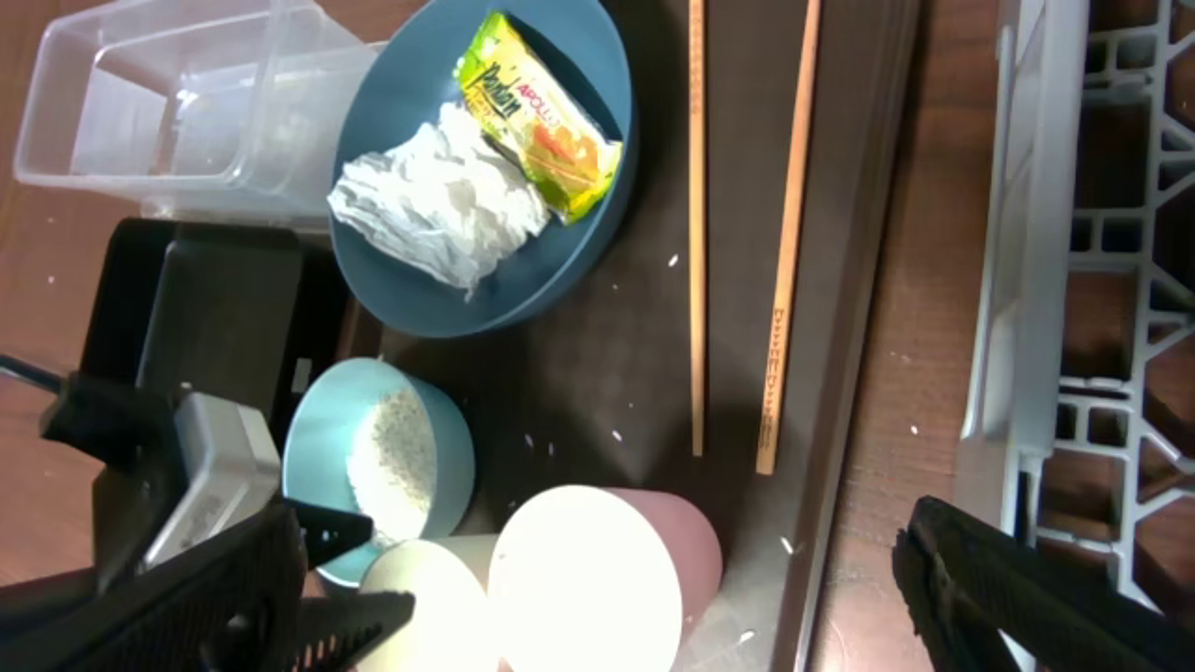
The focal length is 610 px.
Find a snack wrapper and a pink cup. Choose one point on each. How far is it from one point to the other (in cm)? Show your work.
Snack wrapper: at (542, 129), depth ≈ 32.7 cm
Pink cup: at (607, 553), depth ≈ 21.1 cm
Gap across the image ≈ 18.9 cm
Depth gap = 32.7 - 21.1 = 11.6 cm
Distance = sqrt(gap across the image^2 + depth gap^2) = sqrt(18.9^2 + 11.6^2) = 22.2 cm
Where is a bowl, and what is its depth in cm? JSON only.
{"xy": [421, 307], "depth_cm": 34.5}
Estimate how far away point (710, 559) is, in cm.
24.8
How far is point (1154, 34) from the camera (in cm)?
21.0
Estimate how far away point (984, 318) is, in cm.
21.2
